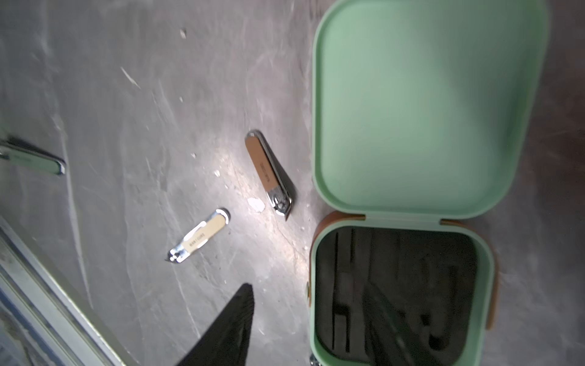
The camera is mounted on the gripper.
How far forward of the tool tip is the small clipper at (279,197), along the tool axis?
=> 0.058 meters
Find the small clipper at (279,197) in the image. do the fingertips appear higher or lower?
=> lower
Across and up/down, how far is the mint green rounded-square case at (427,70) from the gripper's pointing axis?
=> right 0.076 meters, up 0.088 meters
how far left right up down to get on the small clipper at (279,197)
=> left 0.013 meters, up 0.015 meters
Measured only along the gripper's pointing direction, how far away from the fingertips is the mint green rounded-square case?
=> 0.074 meters
